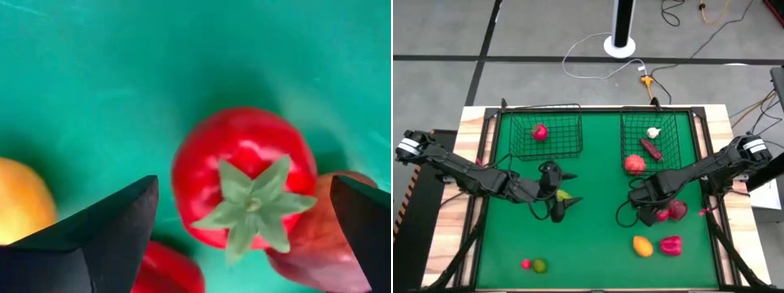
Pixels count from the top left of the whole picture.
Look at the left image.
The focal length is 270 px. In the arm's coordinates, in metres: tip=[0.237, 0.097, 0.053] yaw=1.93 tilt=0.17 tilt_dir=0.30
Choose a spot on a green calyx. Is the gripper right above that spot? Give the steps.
Green calyx: pixel (252, 203)
Going straight down, the gripper lands at: (250, 170)
Offset right in the picture ≈ 0.001 m
Offset up in the picture ≈ -0.014 m
Picture right, in the arm's axes = (cos(yaw), sin(yaw)) = (cos(1.93), sin(1.93)) = (-0.352, 0.936)
Picture up, in the arm's axes = (-sin(yaw), cos(yaw)) = (-0.936, -0.352)
Move = offset right × picture right + offset up × picture up = 0.001 × (-0.352, 0.936) + (-0.014) × (-0.936, -0.352) = (0.013, 0.006) m
Target = tip + move = (0.237, 0.097) + (0.013, 0.006) = (0.250, 0.103) m
Length of the move = √(0.013² + 0.006²) = 0.014 m
Lined up (within 0.02 m)? 0.014 < 0.02, so yes
